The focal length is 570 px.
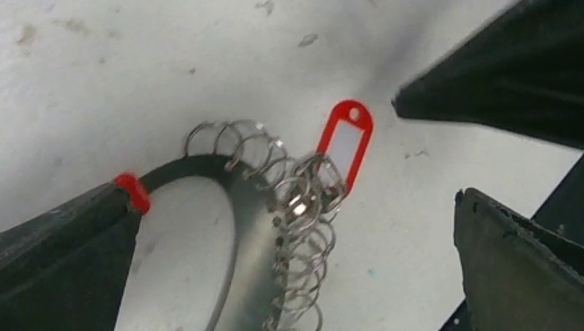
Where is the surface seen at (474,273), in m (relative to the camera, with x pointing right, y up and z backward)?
(0.041, -0.024, -0.129)

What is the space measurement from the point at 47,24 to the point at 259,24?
83 millimetres

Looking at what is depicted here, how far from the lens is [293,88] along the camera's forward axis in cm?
24.8

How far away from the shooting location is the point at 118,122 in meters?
0.213

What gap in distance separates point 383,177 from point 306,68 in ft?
0.213

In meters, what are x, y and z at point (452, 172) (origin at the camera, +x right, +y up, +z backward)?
(0.083, -0.004, -0.292)

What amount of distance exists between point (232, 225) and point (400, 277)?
0.092m

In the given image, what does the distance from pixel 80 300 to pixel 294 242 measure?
0.139 m

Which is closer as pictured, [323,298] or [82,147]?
[82,147]

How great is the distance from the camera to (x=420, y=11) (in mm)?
282

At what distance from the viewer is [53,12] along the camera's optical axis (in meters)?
0.201

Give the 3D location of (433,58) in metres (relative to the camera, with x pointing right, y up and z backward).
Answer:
(0.073, 0.055, -0.286)

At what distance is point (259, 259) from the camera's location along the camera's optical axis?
0.240m

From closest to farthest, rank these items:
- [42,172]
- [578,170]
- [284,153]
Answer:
[42,172] → [284,153] → [578,170]

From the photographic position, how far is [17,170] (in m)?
0.197

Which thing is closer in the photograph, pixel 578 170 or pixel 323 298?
pixel 323 298

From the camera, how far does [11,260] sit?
0.093 meters

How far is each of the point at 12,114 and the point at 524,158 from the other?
10.21 inches

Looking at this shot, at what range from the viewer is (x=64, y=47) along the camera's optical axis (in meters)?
0.203

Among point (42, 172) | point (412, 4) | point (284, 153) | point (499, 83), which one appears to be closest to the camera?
point (499, 83)

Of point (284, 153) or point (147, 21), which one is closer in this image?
point (147, 21)

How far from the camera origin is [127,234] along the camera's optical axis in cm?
14.4

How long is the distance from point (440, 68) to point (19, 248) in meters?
0.132
